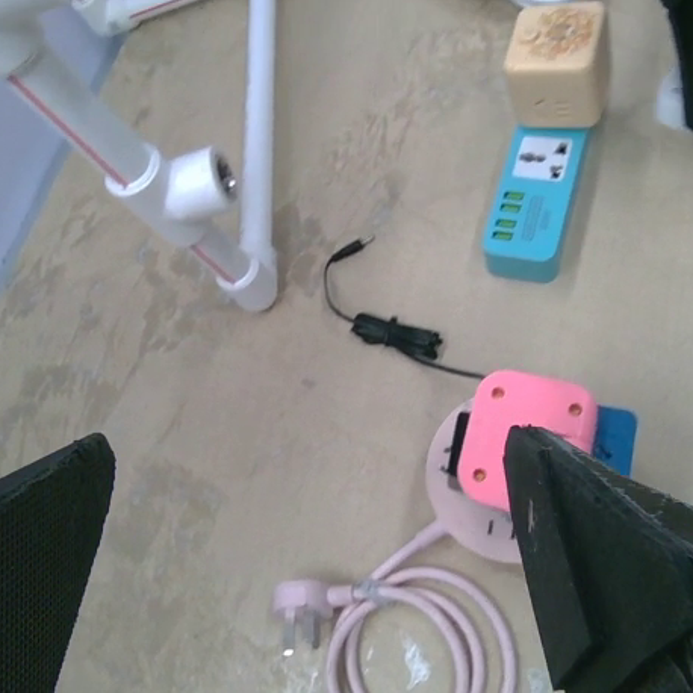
Check whether the width of the blue socket block at x=531, y=209 is under 0.077 metres. Return a boolean. -> true
The length of the blue socket block at x=531, y=209 is what? -> About 0.107 metres.
Range to the blue socket block at x=531, y=209? -> I'd estimate 0.430 metres.
Work out how far the pink plug block at x=522, y=398 is from the camera's viewpoint. -> 0.306 metres, roughly.
Between the blue socket block at x=531, y=209 and the pink plug block at x=522, y=398, how far is it? -> It's about 0.172 metres.
